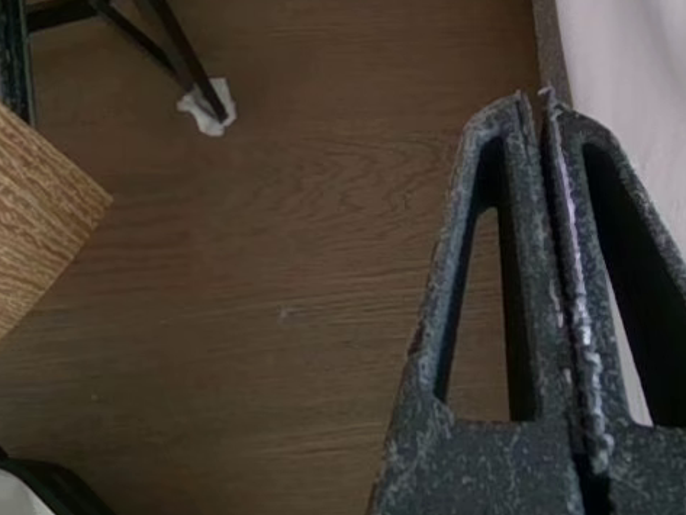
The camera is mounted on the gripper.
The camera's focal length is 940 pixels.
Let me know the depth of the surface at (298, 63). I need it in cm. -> That's 79.2 centimetres.
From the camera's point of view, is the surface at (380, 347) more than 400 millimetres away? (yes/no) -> Yes
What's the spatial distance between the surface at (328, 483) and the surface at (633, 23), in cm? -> Just about 50.2 centimetres.
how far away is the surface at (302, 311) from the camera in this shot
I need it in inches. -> It's about 29.9 inches away.
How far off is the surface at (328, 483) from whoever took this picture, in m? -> The surface at (328, 483) sits about 0.736 metres away.
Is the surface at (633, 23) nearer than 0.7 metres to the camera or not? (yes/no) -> Yes
